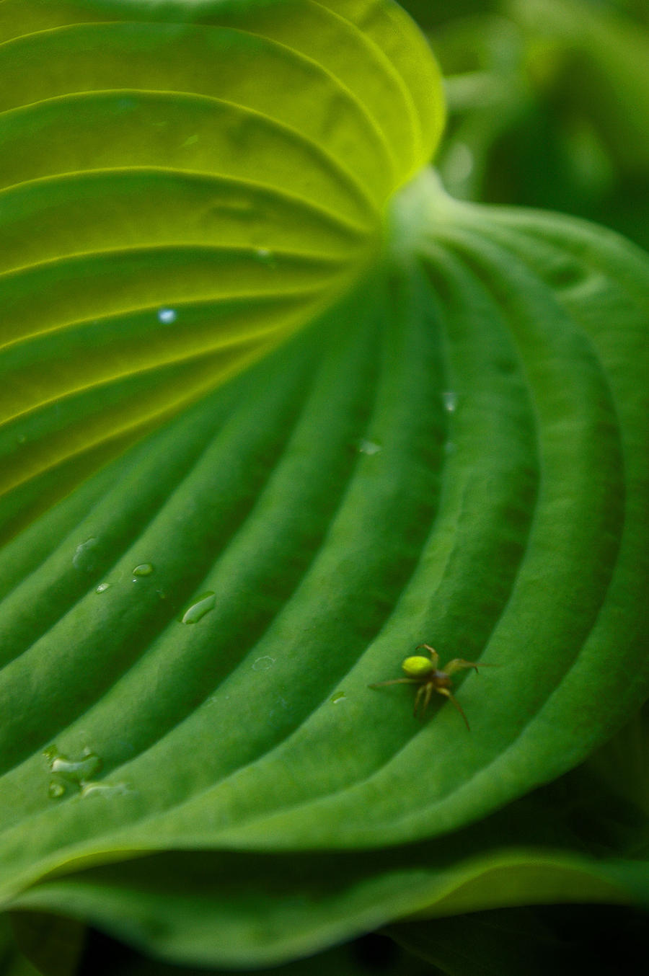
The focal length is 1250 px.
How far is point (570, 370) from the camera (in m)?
0.203
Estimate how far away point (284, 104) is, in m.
0.207
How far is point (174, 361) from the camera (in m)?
0.211
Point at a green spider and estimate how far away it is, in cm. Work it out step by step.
Location: (431, 677)
Edges: (369, 685), (493, 666)
Size in pixels = √((493 - 369)² + (685 - 666)²) = 125 px
Real size ≈ 1.7 cm
Depth = focal length × real size / size in pixels = 1250 × 1.7 / 125 = 17.0 cm
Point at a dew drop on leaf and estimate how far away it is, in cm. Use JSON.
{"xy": [73, 765], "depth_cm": 16.8}
